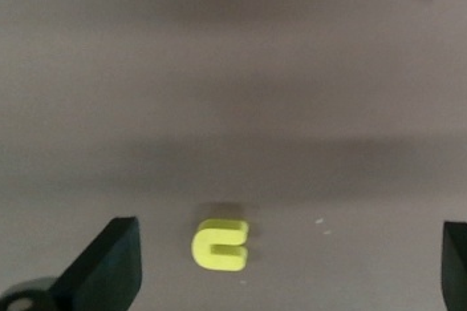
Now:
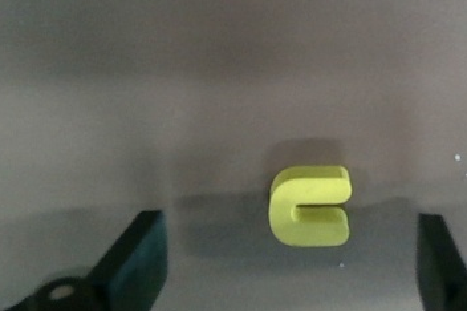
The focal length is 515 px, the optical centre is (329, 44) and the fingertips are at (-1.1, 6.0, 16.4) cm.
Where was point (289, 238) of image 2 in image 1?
[205, 263]
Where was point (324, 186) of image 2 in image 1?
[228, 234]
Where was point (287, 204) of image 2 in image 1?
[204, 242]
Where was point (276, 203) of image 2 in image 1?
[197, 240]
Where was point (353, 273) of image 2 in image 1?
[251, 287]
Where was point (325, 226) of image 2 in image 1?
[229, 258]
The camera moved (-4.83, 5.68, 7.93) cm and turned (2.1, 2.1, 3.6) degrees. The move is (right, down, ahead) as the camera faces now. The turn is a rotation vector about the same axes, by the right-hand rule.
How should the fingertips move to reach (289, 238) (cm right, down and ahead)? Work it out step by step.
Same point in image 1: (205, 263)
Lens distortion: small
Corrected for the turn = (205, 263) rotated by (-2.1, -2.1, -3.6) degrees = (198, 296)
Parallax in x = 198 - 289 = -91 px
Pixels from centre = 198 - 329 = -131 px
Depth = (focal length * move right - pixels from centre * move ahead) / parallax = (515 * (-4.83) - (-131) * 7.93) / (-91) = (-2487.45 - (-1038.83)) / (-91) = -1448.62 / (-91) = 15.9 cm
Right of the camera = (x - centre x) * depth / focal length = (289 - 329) * 15.9 / 515 = -1.2 cm
Down from the camera = (y - centre y) * depth / focal length = (238 - 44) * 15.9 / 515 = 6.0 cm
Offset = (right, down, depth) - fingertips = (-1.2, 6.0, 15.9) - (-1.1, 6.0, 16.4) = (-0.1, 0.0, -0.5) cm
Between the fingers? yes
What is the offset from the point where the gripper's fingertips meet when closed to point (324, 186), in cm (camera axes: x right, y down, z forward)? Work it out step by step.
Same point in image 1: (228, 234)
Lens distortion: small
Corrected for the turn = (228, 234) rotated by (-2.1, -2.1, -3.6) degrees = (220, 264)
Parallax in x = 220 - 324 = -104 px
Pixels from centre = 220 - 329 = -109 px
Depth = (focal length * move right - pixels from centre * move ahead) / parallax = (515 * (-4.83) - (-109) * 7.93) / (-104) = (-2487.45 - (-864.37)) / (-104) = -1623.08 / (-104) = 15.6 cm
Right of the camera = (x - centre x) * depth / focal length = (324 - 329) * 15.6 / 515 = -0.2 cm
Down from the camera = (y - centre y) * depth / focal length = (186 - 44) * 15.6 / 515 = 4.3 cm
Offset = (right, down, depth) - fingertips = (-0.2, 4.3, 15.6) - (-1.1, 6.0, 16.4) = (0.9, -1.7, -0.8) cm
Between the fingers? maybe
